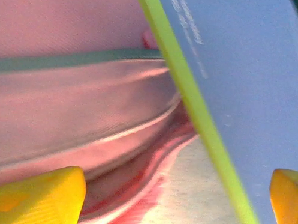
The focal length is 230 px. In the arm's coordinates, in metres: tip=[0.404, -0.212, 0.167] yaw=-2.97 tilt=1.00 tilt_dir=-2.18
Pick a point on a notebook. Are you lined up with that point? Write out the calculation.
Notebook: at (264, 71)
Going straight down, the gripper lands at: (79, 161)
Error right in the image ~ 0.085 m
Error up in the image ~ 0.061 m
Image right, in the arm's axes = (cos(yaw), sin(yaw)) = (cos(-2.97), sin(-2.97)) = (-0.985, -0.171)
Image up, in the arm's axes = (-sin(yaw), cos(yaw)) = (0.171, -0.985)
Move = error right * image right + error up * image up = 0.085 * (-0.985, -0.171) + 0.061 * (0.171, -0.985) = (-0.073, -0.075) m
Goal = tip + move = (0.404, -0.212) + (-0.073, -0.075) = (0.331, -0.287) m
Distance to move = sqrt((-0.073)**2 + (-0.075)**2) = 0.105 m
Lined up (within 0.02 m)? 0.105 >= 0.02, so no
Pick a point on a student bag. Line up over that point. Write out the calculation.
Student bag: at (72, 101)
Going straight down, the gripper lands at: (79, 161)
Error right in the image ~ -0.009 m
Error up in the image ~ 0.039 m
Image right, in the arm's axes = (cos(yaw), sin(yaw)) = (cos(-2.97), sin(-2.97)) = (-0.985, -0.171)
Image up, in the arm's axes = (-sin(yaw), cos(yaw)) = (0.171, -0.985)
Move = error right * image right + error up * image up = -0.009 * (-0.985, -0.171) + 0.039 * (0.171, -0.985) = (0.016, -0.037) m
Goal = tip + move = (0.404, -0.212) + (0.016, -0.037) = (0.420, -0.249) m
Distance to move = sqrt(0.016**2 + (-0.037)**2) = 0.040 m
Already lined up (within 0.02 m)? 0.040 >= 0.02, so no
